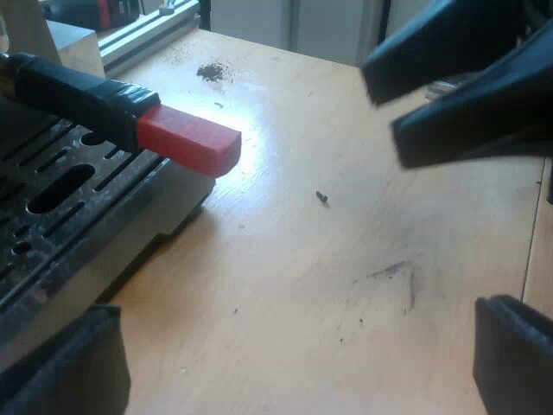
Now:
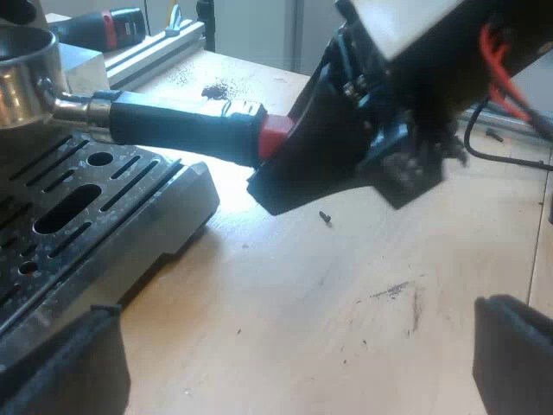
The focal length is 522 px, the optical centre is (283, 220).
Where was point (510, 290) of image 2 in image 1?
[507, 269]
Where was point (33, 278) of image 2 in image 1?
[26, 258]
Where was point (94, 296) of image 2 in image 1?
[90, 276]
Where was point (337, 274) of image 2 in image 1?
[334, 254]
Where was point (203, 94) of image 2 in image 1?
[198, 74]
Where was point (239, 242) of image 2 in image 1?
[235, 223]
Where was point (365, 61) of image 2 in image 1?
moved
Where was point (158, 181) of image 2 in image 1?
[152, 161]
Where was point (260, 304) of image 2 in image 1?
[256, 284]
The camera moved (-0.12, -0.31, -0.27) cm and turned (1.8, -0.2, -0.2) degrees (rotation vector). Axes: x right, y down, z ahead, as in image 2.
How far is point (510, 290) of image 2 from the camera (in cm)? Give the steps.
Match in image 1: (507, 269)
Lens distortion: small
With the camera's turn undone = (507, 269) rotated by (-1.8, 0.2, 0.2) degrees = (510, 286)
Shift in y = 286 − 290 = -4 px, too small to triangulate
Depth ≈ 40.1 cm
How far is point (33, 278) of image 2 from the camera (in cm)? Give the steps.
Match in image 1: (26, 258)
Lens distortion: small
With the camera's turn undone = (26, 258) rotated by (-1.8, 0.2, 0.2) degrees = (27, 274)
Shift in x = 27 − 33 = -6 px, too small to triangulate
Depth ≈ 30.9 cm
